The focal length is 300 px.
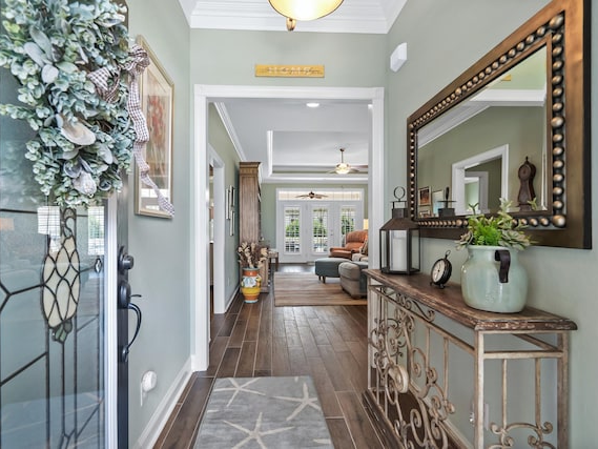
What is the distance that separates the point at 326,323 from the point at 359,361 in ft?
3.38

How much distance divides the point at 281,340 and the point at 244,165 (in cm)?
337

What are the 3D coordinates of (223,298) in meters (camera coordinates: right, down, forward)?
(-1.02, 0.99, 4.00)

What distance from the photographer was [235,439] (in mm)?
1659

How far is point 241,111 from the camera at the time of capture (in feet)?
12.5

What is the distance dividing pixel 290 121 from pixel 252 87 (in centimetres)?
182

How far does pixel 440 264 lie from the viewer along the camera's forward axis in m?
1.46

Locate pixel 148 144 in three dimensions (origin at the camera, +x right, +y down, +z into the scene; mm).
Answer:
(-780, -413, 1520)

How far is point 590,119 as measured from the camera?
2.99 ft

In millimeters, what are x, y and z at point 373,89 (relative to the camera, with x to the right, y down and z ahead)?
(602, -1097, 2494)

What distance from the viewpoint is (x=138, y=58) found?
843 millimetres

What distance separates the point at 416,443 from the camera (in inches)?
59.0

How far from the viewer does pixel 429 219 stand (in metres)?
1.80

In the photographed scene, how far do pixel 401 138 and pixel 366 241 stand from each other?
5226 mm

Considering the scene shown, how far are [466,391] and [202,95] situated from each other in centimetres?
261

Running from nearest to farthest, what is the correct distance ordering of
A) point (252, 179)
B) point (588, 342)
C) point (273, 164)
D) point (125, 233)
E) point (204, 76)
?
point (588, 342)
point (125, 233)
point (204, 76)
point (252, 179)
point (273, 164)

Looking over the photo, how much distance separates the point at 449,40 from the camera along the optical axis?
165 cm

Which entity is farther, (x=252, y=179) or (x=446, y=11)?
(x=252, y=179)

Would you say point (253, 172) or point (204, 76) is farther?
point (253, 172)

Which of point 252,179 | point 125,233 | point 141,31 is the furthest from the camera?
point 252,179

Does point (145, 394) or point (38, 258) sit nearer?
point (38, 258)

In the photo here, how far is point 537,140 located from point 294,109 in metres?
3.05

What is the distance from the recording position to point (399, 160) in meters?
2.27
